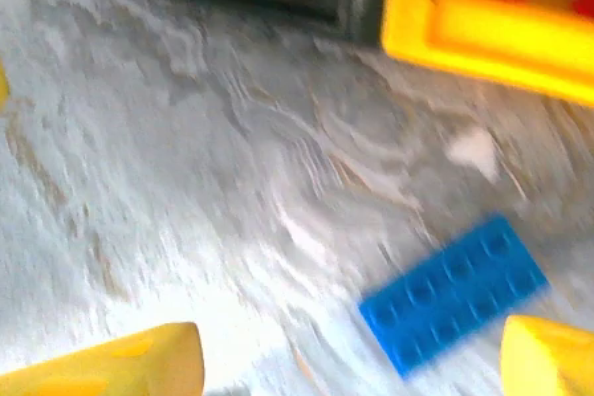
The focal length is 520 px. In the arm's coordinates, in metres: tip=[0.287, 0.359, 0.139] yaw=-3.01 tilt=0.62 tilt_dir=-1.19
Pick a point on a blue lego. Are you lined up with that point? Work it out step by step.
Blue lego: at (484, 273)
Where the gripper would land if lowered straight down: (397, 285)
Error right in the image ≈ 0.031 m
Error up in the image ≈ 0.005 m
Image right, in the arm's axes = (cos(yaw), sin(yaw)) = (cos(-3.01), sin(-3.01)) = (-0.991, -0.131)
Image up, in the arm's axes = (-sin(yaw), cos(yaw)) = (0.131, -0.991)
Move = error right × image right + error up × image up = 0.031 × (-0.991, -0.131) + 0.005 × (0.131, -0.991) = (-0.030, -0.009) m
Target = tip + move = (0.287, 0.359) + (-0.030, -0.009) = (0.257, 0.350) m
Distance to move = √((-0.030)² + (-0.009)²) = 0.031 m
Lined up (within 0.02 m)? 0.031 ≥ 0.02, so no
